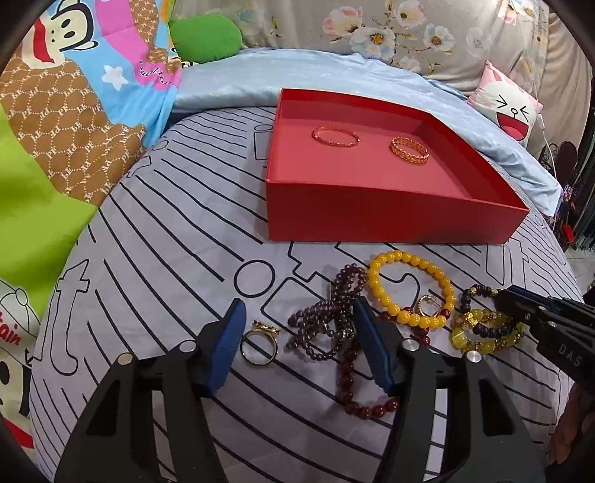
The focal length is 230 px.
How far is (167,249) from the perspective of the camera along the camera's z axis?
5.67 inches

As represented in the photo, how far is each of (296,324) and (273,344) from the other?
1.7cm

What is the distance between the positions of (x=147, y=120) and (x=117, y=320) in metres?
0.302

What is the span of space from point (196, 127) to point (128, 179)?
13.4cm

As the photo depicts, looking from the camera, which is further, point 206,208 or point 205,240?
point 206,208

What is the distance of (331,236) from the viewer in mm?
151

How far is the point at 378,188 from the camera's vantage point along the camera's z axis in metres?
0.119

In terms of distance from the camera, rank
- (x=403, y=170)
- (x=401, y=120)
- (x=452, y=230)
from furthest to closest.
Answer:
(x=401, y=120) > (x=403, y=170) > (x=452, y=230)

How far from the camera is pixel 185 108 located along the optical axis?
0.307 meters

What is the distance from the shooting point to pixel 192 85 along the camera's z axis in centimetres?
32.6

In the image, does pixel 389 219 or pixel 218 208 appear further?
pixel 218 208

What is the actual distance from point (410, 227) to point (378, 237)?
2.5cm

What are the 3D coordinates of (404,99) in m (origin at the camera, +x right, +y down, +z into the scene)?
(0.232, -0.309, 0.386)

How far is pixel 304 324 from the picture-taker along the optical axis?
0.117 m

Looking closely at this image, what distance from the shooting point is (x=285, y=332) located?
4.63 inches

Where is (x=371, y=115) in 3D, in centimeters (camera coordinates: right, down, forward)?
(11.1, -19.1, 29.5)

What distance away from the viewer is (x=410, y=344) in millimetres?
71
